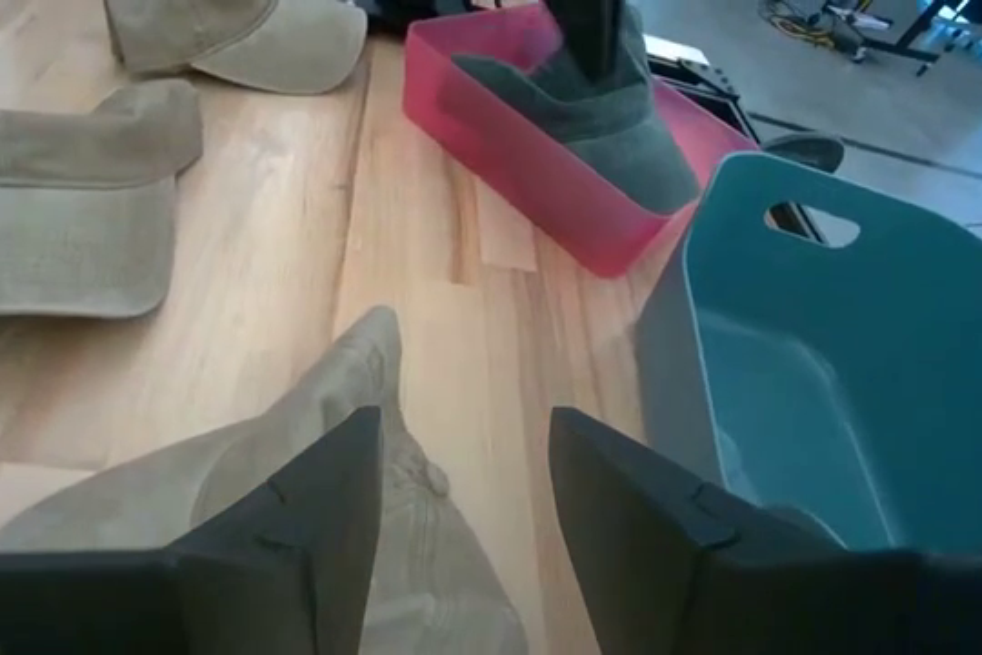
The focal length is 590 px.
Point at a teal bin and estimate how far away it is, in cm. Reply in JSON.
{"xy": [819, 348], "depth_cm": 41.9}
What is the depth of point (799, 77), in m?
3.345
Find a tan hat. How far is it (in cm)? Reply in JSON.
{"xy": [279, 46], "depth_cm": 46.1}
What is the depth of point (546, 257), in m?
0.426
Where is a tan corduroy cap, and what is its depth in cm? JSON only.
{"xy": [440, 610], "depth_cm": 25.6}
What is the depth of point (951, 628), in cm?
3.7
